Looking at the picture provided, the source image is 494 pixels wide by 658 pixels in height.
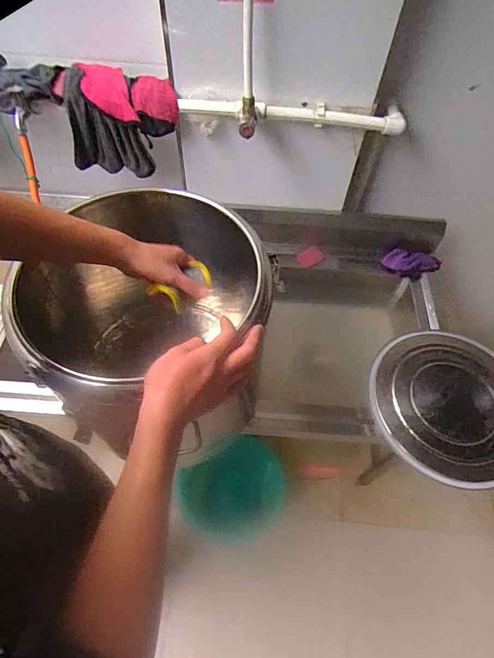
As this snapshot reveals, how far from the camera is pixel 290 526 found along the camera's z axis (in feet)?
4.936

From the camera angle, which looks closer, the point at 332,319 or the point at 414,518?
the point at 332,319

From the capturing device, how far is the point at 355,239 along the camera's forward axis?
110.1 centimetres

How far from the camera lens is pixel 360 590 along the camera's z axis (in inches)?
55.06

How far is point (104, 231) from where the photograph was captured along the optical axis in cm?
54.6

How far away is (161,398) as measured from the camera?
1.462 feet

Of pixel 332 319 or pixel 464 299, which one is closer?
pixel 332 319

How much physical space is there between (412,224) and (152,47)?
0.758m

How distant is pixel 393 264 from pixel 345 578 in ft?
3.715

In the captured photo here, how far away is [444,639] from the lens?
130.3 centimetres

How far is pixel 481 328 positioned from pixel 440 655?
4.076ft

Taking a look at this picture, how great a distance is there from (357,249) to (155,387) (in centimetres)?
84.5

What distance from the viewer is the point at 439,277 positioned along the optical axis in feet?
5.481

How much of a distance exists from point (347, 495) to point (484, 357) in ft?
2.765

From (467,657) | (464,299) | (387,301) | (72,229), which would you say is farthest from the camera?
(464,299)

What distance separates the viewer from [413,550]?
1.429 metres

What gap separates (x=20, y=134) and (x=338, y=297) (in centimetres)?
86.9

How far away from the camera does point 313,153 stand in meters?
0.900

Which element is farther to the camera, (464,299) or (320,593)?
(464,299)

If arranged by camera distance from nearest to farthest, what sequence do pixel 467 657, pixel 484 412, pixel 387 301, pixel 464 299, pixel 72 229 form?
pixel 72 229, pixel 484 412, pixel 387 301, pixel 467 657, pixel 464 299

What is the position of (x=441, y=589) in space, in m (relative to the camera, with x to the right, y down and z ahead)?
(0.680, 0.911, 1.369)

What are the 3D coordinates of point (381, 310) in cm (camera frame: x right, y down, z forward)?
(39.3, -5.5, 114.5)

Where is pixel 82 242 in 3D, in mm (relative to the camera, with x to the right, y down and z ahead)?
(-232, -122, 551)
